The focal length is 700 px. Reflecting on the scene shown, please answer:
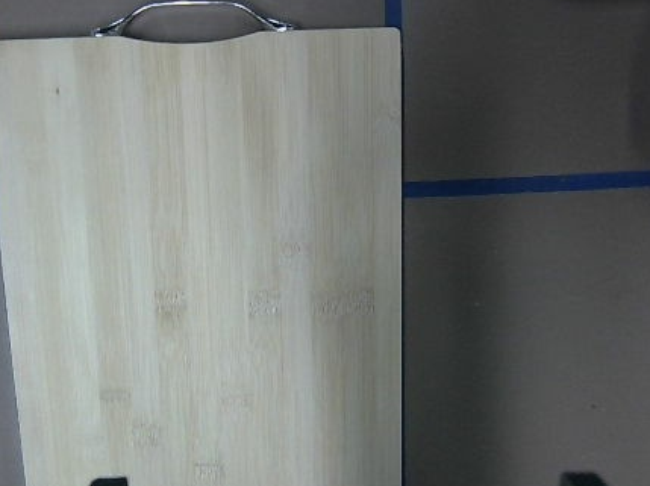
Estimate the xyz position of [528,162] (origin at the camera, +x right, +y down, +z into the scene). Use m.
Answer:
(0.121, -0.048, 0.426)

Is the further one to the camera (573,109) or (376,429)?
(376,429)

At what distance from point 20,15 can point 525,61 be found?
11.58 inches

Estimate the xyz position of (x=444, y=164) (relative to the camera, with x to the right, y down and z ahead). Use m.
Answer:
(0.071, -0.047, 0.425)

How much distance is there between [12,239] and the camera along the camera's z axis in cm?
41.3

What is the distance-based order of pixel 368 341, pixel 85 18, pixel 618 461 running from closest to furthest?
1. pixel 85 18
2. pixel 368 341
3. pixel 618 461

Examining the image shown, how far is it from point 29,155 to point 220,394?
186 millimetres

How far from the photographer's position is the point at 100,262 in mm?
418

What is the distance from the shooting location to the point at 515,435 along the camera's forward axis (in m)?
0.46

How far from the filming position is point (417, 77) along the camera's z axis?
41.4 cm

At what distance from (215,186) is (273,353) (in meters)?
0.11

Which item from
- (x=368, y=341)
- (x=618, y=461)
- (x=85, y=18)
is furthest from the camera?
(x=618, y=461)

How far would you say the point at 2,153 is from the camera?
0.40m

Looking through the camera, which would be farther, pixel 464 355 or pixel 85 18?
pixel 464 355

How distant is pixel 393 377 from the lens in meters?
0.44

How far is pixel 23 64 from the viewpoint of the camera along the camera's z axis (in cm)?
39.3

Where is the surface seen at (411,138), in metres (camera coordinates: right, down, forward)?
(0.051, -0.062, 0.421)

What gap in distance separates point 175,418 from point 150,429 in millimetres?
17

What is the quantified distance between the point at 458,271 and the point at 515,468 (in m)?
0.14

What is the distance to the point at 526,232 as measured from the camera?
434mm

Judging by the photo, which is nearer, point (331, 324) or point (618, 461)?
point (331, 324)

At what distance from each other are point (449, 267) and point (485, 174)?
6.0 centimetres

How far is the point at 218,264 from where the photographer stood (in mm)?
422
